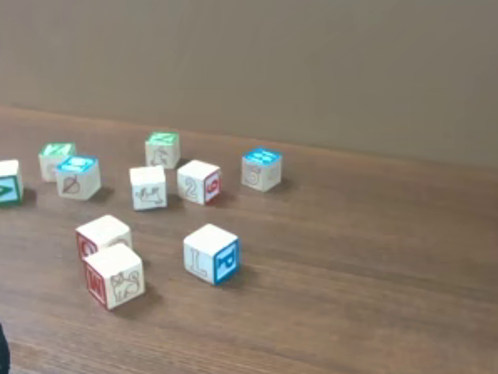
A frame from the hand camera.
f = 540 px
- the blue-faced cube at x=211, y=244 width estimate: 0.05 m
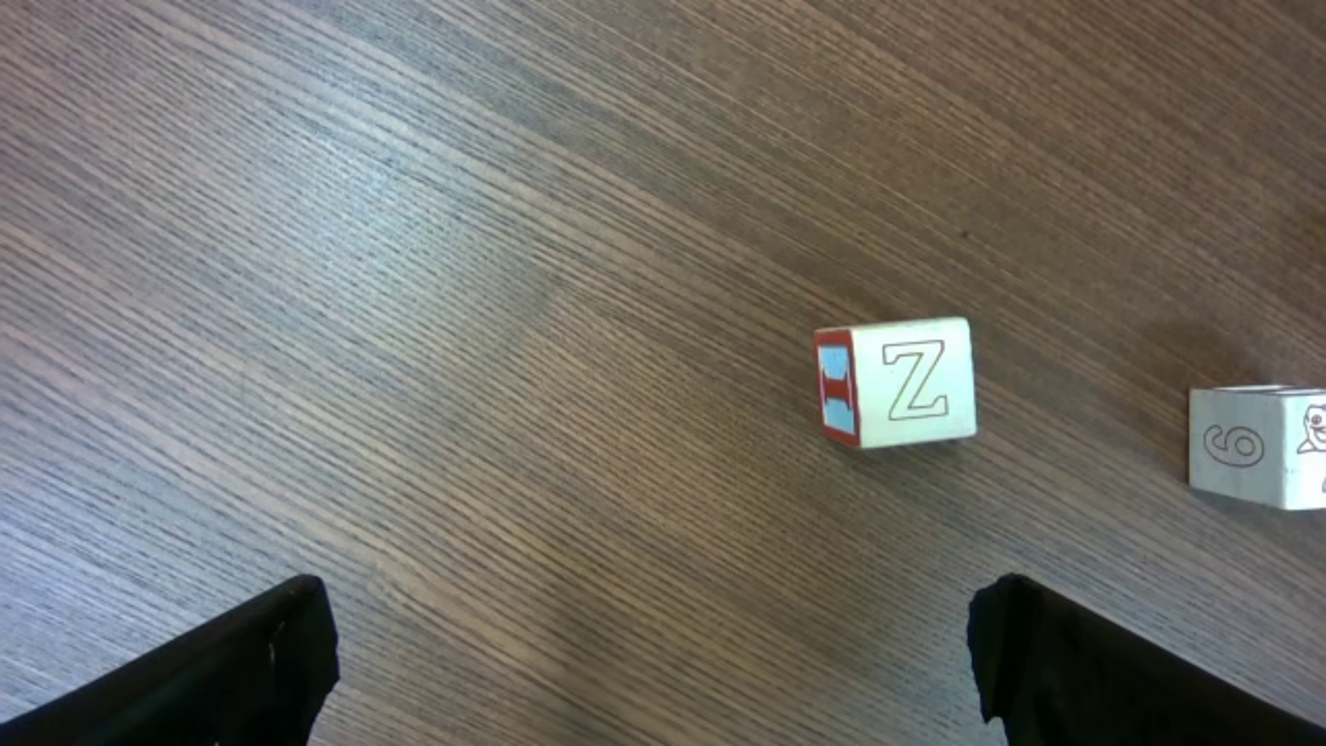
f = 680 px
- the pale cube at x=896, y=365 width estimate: 0.04 m
